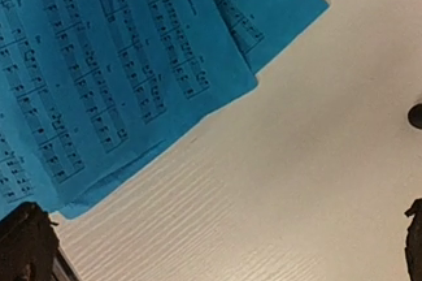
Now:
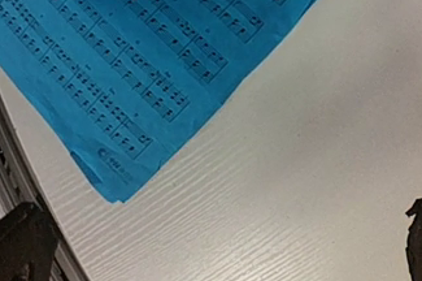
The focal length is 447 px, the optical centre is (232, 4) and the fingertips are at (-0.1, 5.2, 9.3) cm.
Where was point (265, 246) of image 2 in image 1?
[262, 267]
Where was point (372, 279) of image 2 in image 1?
out of view
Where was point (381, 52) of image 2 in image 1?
[355, 81]
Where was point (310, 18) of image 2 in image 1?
[285, 56]
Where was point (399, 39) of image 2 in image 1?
[371, 67]
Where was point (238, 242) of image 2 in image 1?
[238, 265]
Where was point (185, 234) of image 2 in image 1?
[187, 262]
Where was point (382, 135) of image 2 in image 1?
[362, 157]
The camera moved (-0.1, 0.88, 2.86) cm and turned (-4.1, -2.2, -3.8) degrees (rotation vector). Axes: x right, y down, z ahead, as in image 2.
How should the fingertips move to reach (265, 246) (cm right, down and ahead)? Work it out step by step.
Match in image 1: (262, 267)
Lens distortion: too large to triangulate
Estimated depth ≈ 28.6 cm
Right of the camera ≈ 2.3 cm
Down from the camera ≈ 17.2 cm
From the fingertips = (right, down, depth) - fingertips = (2.3, 17.2, 28.6) - (-0.1, 5.2, 9.3) = (2.4, 12.0, 19.3) cm
Between the fingers? no
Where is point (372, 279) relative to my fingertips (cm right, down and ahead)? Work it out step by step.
Match in image 1: out of view, so can't triangulate
Estimated depth ≈ 26.3 cm
Right of the camera ≈ 9.8 cm
Down from the camera ≈ 19.2 cm
From the fingertips = (right, down, depth) - fingertips = (9.8, 19.2, 26.3) - (-0.1, 5.2, 9.3) = (9.9, 14.0, 17.0) cm
Between the fingers? no
